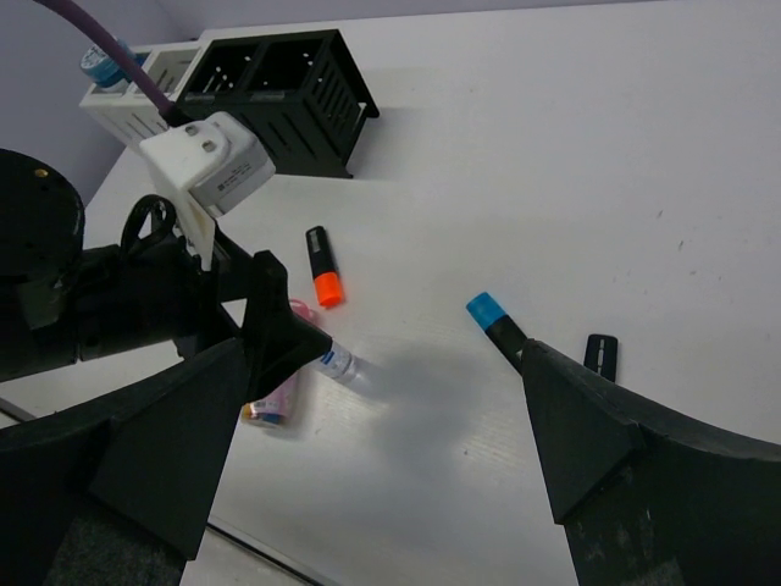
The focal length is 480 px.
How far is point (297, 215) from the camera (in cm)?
59.8
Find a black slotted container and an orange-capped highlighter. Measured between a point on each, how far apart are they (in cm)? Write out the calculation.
Black slotted container: pixel (313, 94), depth ≈ 51.1 cm
Orange-capped highlighter: pixel (321, 256), depth ≈ 53.7 cm
Difference in the image plane ≈ 17.3 cm
Depth difference = 53.7 − 51.1 = 2.6 cm
Straight-line distance = √(difference in the image plane² + depth difference²) = √(17.3² + 2.6²) = 17.5 cm
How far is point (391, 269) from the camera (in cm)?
51.7
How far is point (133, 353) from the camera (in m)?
0.59
